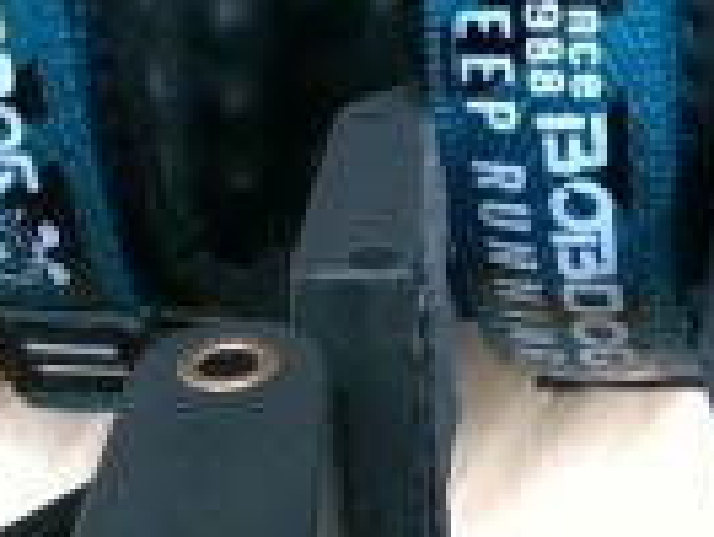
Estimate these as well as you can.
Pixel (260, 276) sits 12 centimetres from the camera.
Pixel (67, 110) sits 10 centimetres from the camera.
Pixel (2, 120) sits 11 centimetres from the camera.
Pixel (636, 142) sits 10 centimetres from the camera.
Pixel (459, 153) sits 10 centimetres from the camera.
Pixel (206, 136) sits 12 centimetres from the camera.
